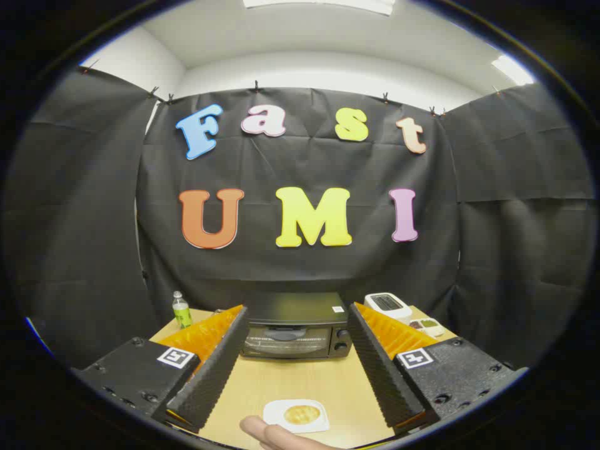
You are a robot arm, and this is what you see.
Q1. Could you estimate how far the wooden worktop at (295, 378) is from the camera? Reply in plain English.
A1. In this image, the depth of the wooden worktop at (295, 378) is roughly 41.6 cm.

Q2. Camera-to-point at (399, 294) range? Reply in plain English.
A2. In this image, the depth of the point at (399, 294) is roughly 92.8 cm.

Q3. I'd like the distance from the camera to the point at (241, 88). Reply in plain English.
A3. From the lens, the point at (241, 88) is about 97.6 cm away.

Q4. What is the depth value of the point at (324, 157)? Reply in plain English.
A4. The distance between the lens and the point at (324, 157) is 99.6 cm.

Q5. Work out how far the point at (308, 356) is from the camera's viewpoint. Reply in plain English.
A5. In this image, the depth of the point at (308, 356) is roughly 48.6 cm.

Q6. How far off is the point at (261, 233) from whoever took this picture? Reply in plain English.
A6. From the lens, the point at (261, 233) is about 90.1 cm away.

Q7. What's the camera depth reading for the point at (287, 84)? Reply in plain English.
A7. The distance from the camera to the point at (287, 84) comes out to 101.1 cm.

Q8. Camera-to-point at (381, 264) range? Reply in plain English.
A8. In this image, the depth of the point at (381, 264) is roughly 91.9 cm.

